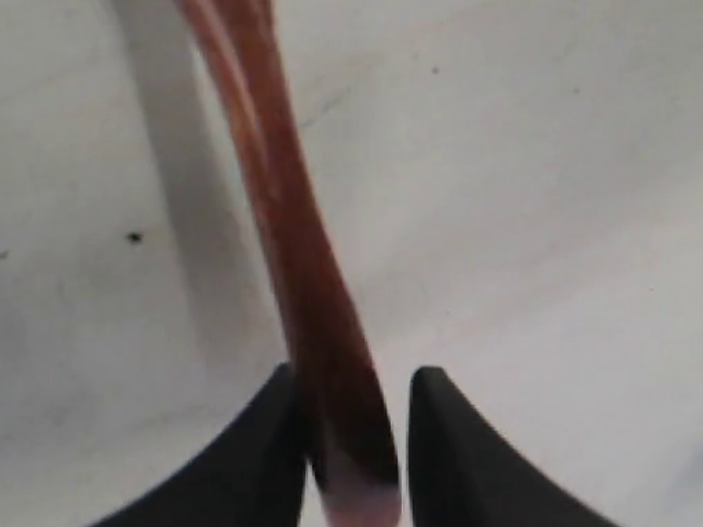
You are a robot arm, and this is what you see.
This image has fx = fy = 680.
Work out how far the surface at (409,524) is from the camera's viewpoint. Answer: approximately 210 mm
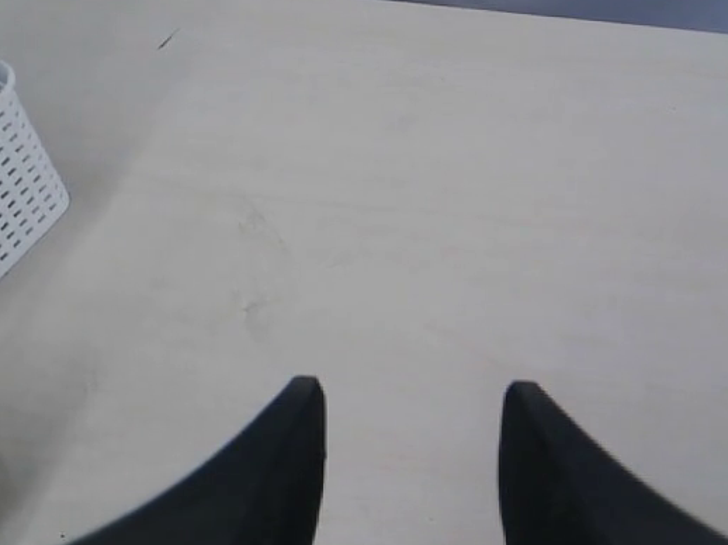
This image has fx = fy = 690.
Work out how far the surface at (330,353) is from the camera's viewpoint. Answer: approximately 332 mm
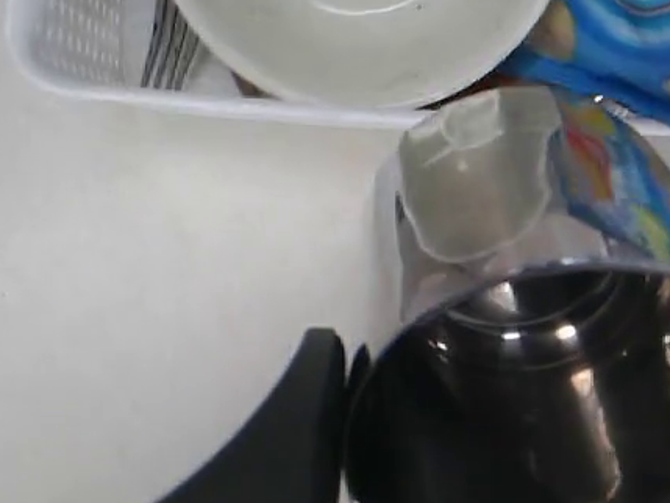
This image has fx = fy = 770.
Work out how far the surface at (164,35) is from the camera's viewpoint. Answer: approximately 296 mm
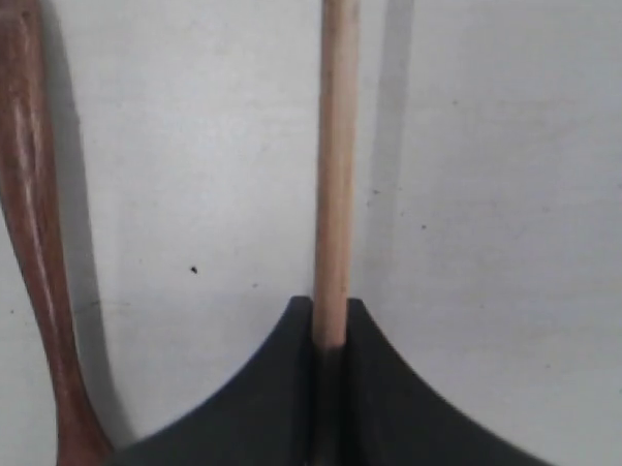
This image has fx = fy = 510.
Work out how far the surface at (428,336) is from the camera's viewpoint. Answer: approximately 131 mm
